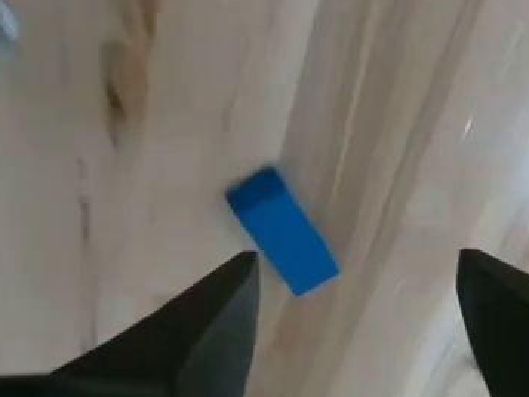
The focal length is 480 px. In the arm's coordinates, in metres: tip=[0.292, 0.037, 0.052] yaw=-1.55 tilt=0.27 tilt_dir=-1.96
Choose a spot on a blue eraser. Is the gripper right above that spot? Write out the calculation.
Blue eraser: at (263, 205)
Going straight down, the gripper lands at: (304, 157)
Error right in the picture ≈ -0.015 m
Error up in the picture ≈ -0.016 m
Picture right, in the arm's axes = (cos(yaw), sin(yaw)) = (cos(-1.55), sin(-1.55)) = (0.021, -1.000)
Picture up, in the arm's axes = (-sin(yaw), cos(yaw)) = (1.000, 0.021)
Move = error right × picture right + error up × picture up = -0.015 × (0.021, -1.000) + (-0.016) × (1.000, 0.021) = (-0.016, 0.015) m
New position = tip + move = (0.292, 0.037) + (-0.016, 0.015) = (0.276, 0.052) m
Length of the move = √((-0.016)² + 0.015²) = 0.022 m
Lined up (within 0.02 m)? 0.022 ≥ 0.02, so no
